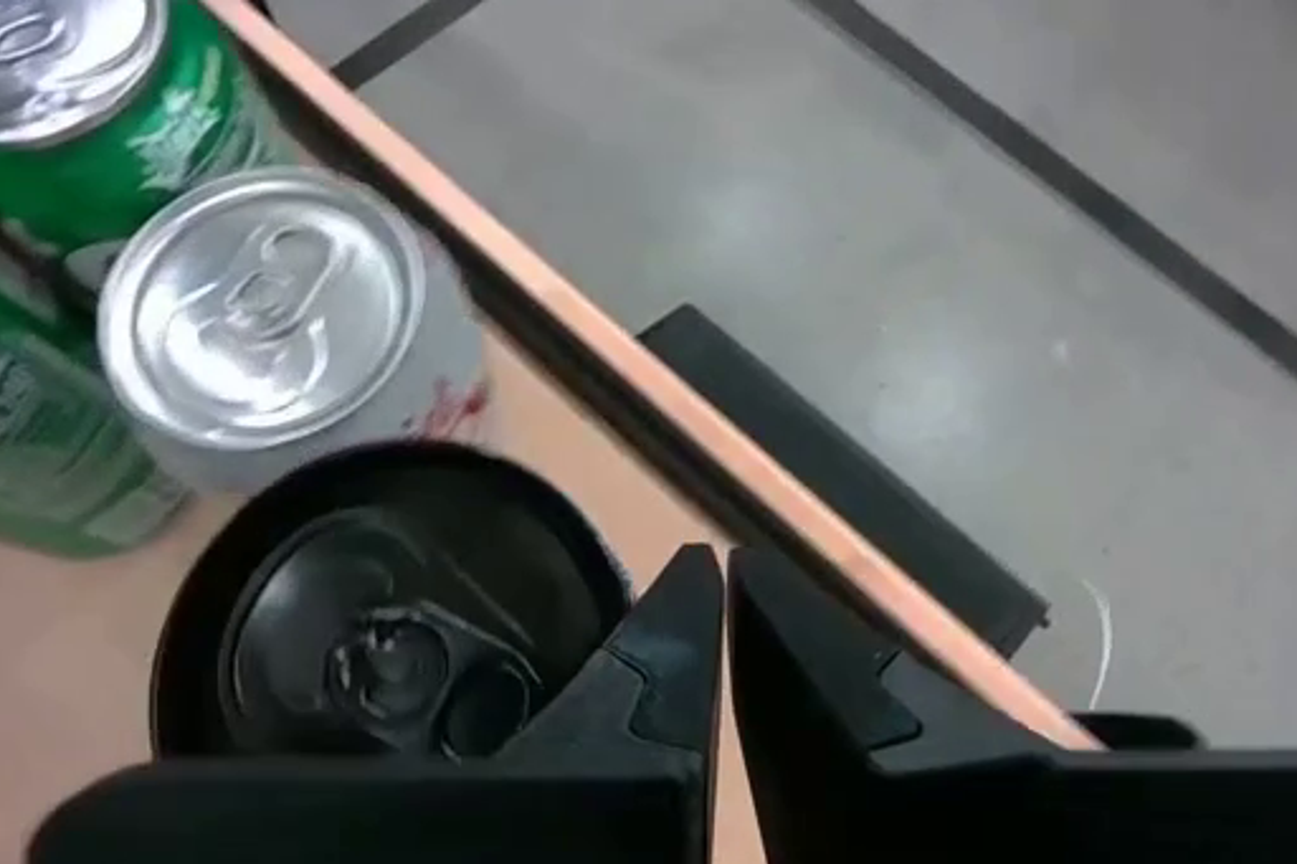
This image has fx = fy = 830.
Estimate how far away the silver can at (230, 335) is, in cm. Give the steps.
Actual size ≈ 6.1 cm
Edges: (103, 364), (459, 284)
Size in the image = sqrt((459 - 103)^2 + (364 - 284)^2) = 365 px
Distance from the camera = focal length * actual size / size in the image = 830 * 6.1 / 365 = 13.9 cm
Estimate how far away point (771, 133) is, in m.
1.492
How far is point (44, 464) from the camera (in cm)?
18.9
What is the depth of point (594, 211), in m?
1.434
